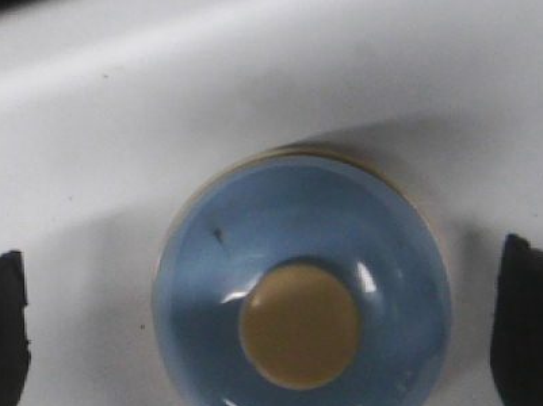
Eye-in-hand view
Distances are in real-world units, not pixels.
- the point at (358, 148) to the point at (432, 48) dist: 3.0 centimetres.
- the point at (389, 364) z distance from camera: 12.0 centimetres.
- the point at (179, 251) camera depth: 12.8 centimetres.
